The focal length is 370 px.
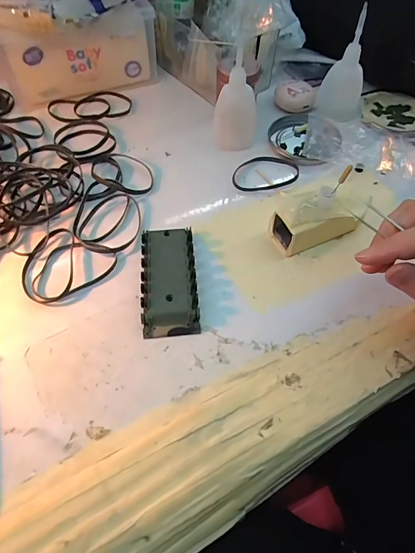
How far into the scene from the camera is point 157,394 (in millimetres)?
260

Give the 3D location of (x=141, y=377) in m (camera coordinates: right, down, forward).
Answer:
(-0.046, 0.071, 0.266)

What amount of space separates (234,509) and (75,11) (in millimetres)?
434

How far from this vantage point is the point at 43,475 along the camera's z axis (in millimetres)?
232

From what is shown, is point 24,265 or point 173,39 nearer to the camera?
point 24,265

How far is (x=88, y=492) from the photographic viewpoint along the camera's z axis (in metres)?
0.222

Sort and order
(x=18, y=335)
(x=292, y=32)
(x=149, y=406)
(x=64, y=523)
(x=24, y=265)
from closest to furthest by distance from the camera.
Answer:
(x=64, y=523)
(x=149, y=406)
(x=18, y=335)
(x=24, y=265)
(x=292, y=32)

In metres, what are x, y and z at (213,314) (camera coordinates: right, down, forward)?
(0.005, 0.030, 0.293)

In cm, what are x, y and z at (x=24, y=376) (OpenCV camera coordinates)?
(-12.8, 7.0, 26.8)

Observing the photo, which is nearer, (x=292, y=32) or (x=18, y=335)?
(x=18, y=335)

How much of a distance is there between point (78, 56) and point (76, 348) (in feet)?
1.095

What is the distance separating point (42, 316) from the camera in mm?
292

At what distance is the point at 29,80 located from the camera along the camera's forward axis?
0.414 meters

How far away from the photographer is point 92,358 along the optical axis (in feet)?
0.900

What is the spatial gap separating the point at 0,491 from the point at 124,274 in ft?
0.530

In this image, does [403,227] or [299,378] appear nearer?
[403,227]

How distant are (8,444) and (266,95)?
448 millimetres

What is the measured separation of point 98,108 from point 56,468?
38.1 cm

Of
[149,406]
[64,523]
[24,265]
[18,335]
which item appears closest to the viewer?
[64,523]

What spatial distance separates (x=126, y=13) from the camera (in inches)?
15.62

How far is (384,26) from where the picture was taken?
0.496 metres

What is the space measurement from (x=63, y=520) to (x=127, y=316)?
0.130 meters

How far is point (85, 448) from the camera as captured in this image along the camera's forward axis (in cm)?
24.1
